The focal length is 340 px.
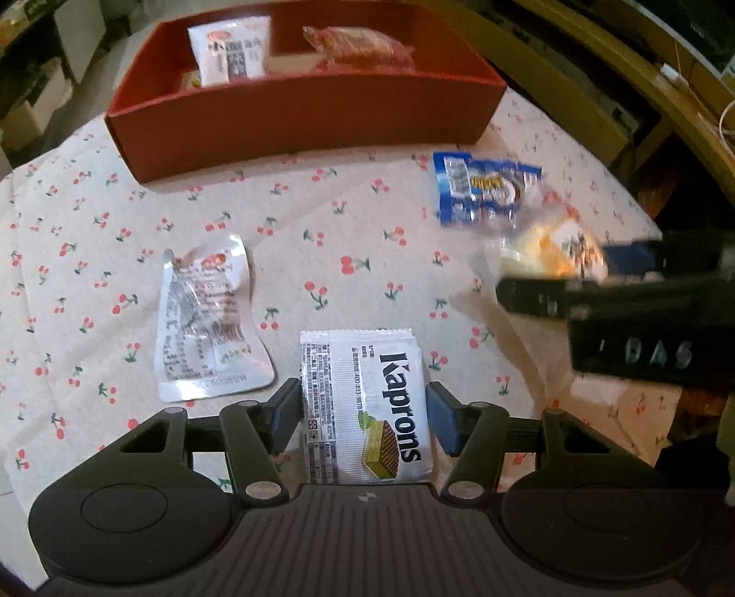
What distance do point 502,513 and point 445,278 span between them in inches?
6.64

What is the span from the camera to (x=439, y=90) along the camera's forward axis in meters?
0.201

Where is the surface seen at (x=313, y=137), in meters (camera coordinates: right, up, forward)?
(-0.038, 0.123, 0.223)

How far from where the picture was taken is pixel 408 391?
5.69 inches

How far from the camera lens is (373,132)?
0.756ft

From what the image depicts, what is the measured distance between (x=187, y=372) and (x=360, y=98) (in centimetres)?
19.9

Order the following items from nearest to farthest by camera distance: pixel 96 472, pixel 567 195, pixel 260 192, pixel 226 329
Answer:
pixel 96 472, pixel 226 329, pixel 260 192, pixel 567 195

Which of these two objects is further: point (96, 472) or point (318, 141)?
point (318, 141)

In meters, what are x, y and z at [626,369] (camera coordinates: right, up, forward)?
(0.069, -0.016, 0.070)

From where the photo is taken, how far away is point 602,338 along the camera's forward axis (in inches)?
3.03

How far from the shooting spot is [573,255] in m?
0.132

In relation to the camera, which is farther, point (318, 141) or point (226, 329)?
point (318, 141)

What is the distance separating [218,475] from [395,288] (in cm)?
14.3

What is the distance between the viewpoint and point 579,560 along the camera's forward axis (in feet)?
0.115

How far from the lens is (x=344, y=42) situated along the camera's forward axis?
200 millimetres

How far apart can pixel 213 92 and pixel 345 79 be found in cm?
8.2

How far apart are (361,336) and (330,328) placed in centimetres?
3.6

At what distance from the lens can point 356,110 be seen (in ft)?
0.681

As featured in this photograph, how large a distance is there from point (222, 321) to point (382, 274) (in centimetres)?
9.5

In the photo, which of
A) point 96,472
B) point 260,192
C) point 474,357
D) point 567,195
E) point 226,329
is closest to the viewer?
point 96,472

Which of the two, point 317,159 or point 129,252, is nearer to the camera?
point 129,252

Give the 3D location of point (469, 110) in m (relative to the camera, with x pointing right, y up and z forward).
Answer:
(0.080, 0.153, 0.224)

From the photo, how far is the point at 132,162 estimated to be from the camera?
7.28 inches
